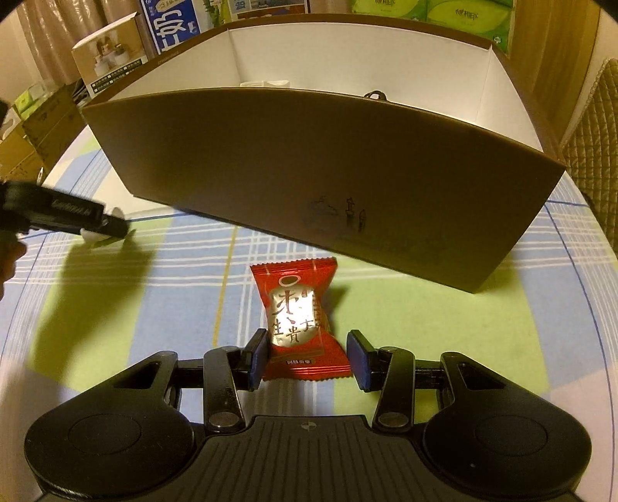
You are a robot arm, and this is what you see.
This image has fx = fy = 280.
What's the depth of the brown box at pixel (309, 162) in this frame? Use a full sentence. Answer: The range from the camera to the brown box at pixel (309, 162) is 0.146 metres.
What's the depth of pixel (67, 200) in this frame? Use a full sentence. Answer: The range from the camera to pixel (67, 200) is 0.145 metres.
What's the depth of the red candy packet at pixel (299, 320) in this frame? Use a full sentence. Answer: The range from the camera to the red candy packet at pixel (299, 320) is 0.140 metres.
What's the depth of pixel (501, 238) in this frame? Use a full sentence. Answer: The range from the camera to pixel (501, 238) is 0.129 metres.
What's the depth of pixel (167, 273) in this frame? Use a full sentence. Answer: The range from the camera to pixel (167, 273) is 0.214 metres.
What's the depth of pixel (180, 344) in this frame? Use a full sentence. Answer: The range from the camera to pixel (180, 344) is 0.180 metres.
